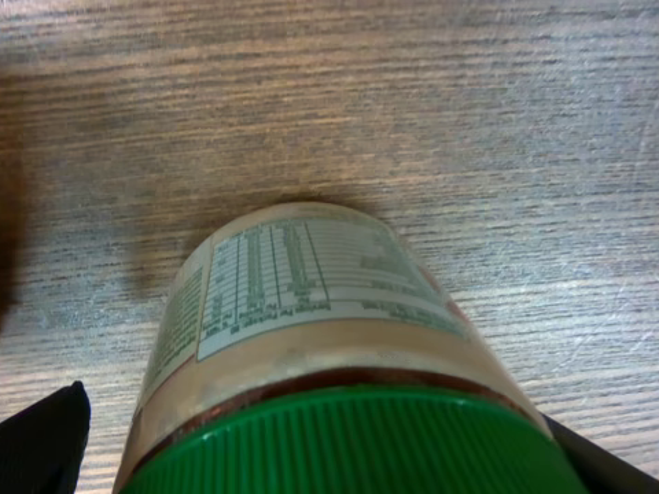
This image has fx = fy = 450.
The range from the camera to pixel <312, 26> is 3.5 inches.
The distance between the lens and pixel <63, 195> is 3.7 inches.
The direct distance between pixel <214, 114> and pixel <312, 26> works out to 1.0 inches.
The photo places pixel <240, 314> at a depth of 2.7 inches.
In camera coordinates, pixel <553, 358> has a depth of 5.5 inches.
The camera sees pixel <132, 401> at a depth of 4.8 inches.
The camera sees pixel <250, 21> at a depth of 3.4 inches.
